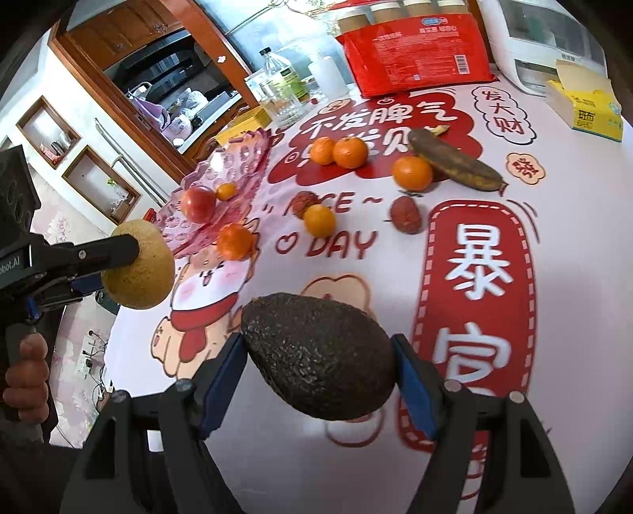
which of the avocado at (321,356) and the spot at (460,118) does the camera see from farther away The spot at (460,118).
How much distance separates the camera from the spot at (221,382)? Roughly 81 millimetres.
Depth estimate for the spot at (277,145), please. Roughly 437 millimetres.
Distance of the spot at (256,282) from the lens? Roughly 260 millimetres.
